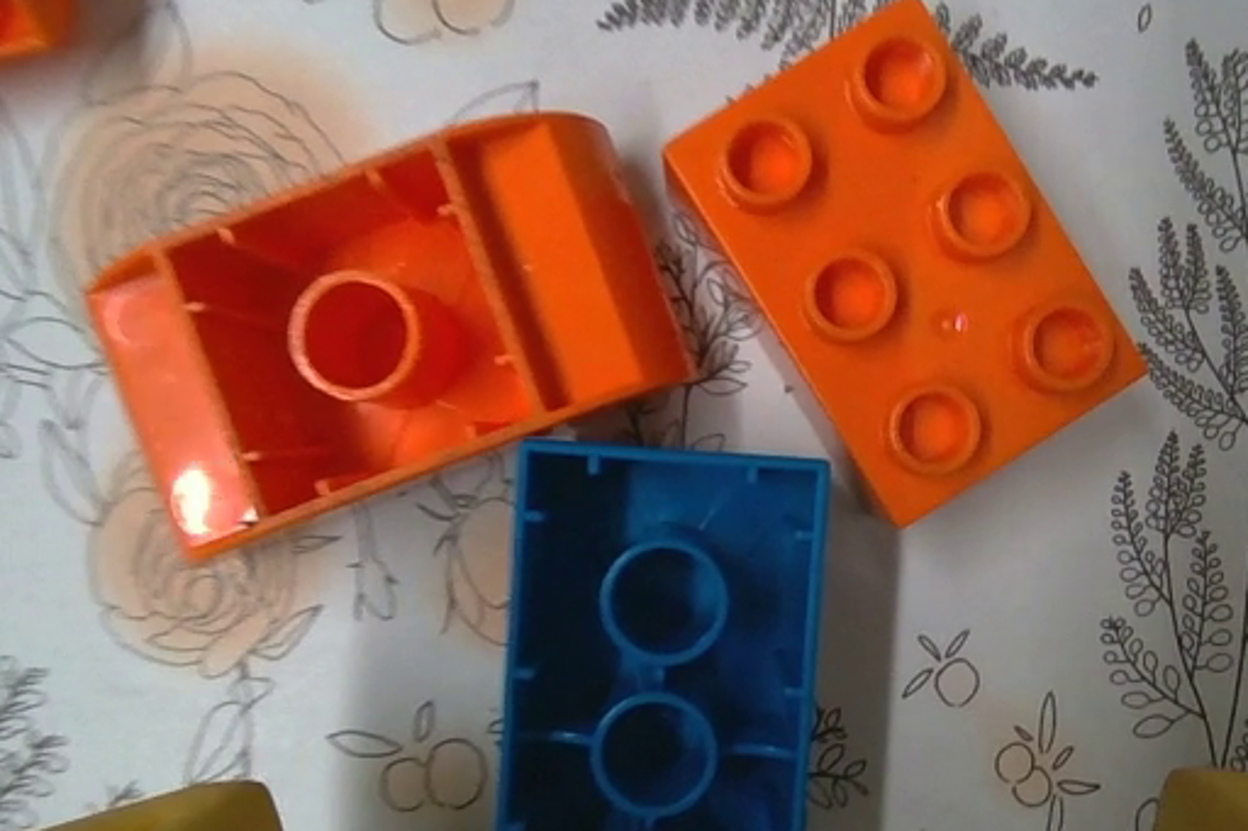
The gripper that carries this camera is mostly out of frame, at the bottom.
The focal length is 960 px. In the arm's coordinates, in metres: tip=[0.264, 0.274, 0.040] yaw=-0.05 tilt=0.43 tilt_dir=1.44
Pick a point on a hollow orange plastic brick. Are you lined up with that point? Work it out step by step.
Hollow orange plastic brick: pixel (881, 218)
Spot straight below the gripper: (715, 797)
Error right in the picture ≈ 0.018 m
Error up in the picture ≈ 0.060 m
Picture right, in the arm's axes = (cos(yaw), sin(yaw)) = (cos(-0.05), sin(-0.05)) = (0.999, -0.050)
Picture up, in the arm's axes = (-sin(yaw), cos(yaw)) = (0.050, 0.999)
Move = error right * picture right + error up * picture up = 0.018 * (0.999, -0.050) + 0.060 * (0.050, 0.999) = (0.021, 0.059) m
Target = tip + move = (0.264, 0.274) + (0.021, 0.059) = (0.285, 0.333) m
Distance to move = sqrt(0.021^2 + 0.059^2) = 0.063 m
Lined up (within 0.02 m)? 0.063 >= 0.02, so no
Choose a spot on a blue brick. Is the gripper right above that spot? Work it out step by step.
Blue brick: pixel (669, 569)
Spot straight below the gripper: (715, 797)
Error right in the picture ≈ -0.004 m
Error up in the picture ≈ 0.024 m
Picture right, in the arm's axes = (cos(yaw), sin(yaw)) = (cos(-0.05), sin(-0.05)) = (0.999, -0.050)
Picture up, in the arm's axes = (-sin(yaw), cos(yaw)) = (0.050, 0.999)
Move = error right * picture right + error up * picture up = -0.004 * (0.999, -0.050) + 0.024 * (0.050, 0.999) = (-0.003, 0.024) m
Target = tip + move = (0.264, 0.274) + (-0.003, 0.024) = (0.261, 0.298) m
Distance to move = sqrt((-0.003)^2 + 0.024^2) = 0.024 m
Lined up (within 0.02 m)? 0.024 >= 0.02, so no
